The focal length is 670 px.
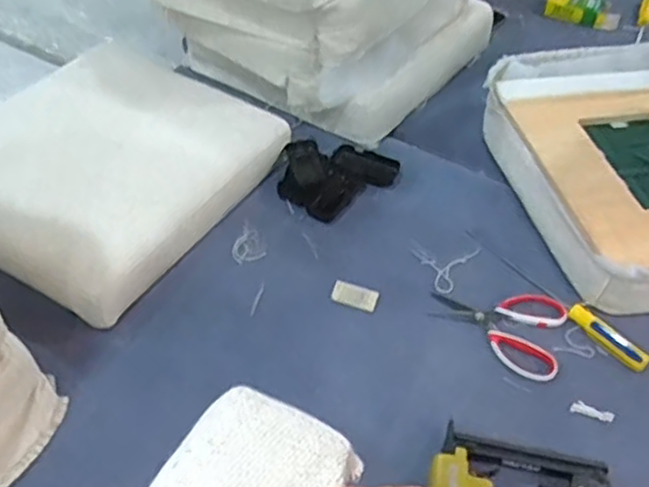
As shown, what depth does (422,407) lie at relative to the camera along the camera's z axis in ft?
2.778

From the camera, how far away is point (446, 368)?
2.860 feet

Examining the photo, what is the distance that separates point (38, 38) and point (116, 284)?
3.351 ft

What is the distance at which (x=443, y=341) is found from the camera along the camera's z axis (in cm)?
89.7

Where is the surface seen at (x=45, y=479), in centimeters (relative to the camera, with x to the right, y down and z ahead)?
(-31.1, 26.4, 74.9)

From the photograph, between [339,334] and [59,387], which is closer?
[59,387]

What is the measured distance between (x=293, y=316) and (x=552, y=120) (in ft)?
1.667

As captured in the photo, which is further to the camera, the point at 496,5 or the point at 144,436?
the point at 496,5

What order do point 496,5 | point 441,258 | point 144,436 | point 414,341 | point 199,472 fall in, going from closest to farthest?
1. point 199,472
2. point 144,436
3. point 414,341
4. point 441,258
5. point 496,5

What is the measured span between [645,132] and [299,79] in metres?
0.571

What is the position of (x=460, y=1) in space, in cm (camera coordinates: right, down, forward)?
(26.4, -47.2, 130.4)

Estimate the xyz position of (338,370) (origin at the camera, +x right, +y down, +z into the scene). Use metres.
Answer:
(0.019, 0.168, 0.890)

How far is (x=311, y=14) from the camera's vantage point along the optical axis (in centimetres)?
101.9

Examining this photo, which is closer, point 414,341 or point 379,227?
point 414,341

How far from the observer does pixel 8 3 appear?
1696 mm

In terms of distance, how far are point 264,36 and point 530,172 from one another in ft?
1.547

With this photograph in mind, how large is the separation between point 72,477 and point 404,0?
0.862 meters

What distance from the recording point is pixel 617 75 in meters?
1.159

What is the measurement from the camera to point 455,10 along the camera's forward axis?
1288mm

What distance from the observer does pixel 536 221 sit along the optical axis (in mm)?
1032

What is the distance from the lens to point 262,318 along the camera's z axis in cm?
92.8

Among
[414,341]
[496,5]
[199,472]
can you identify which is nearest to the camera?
[199,472]

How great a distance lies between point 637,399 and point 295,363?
0.434 m
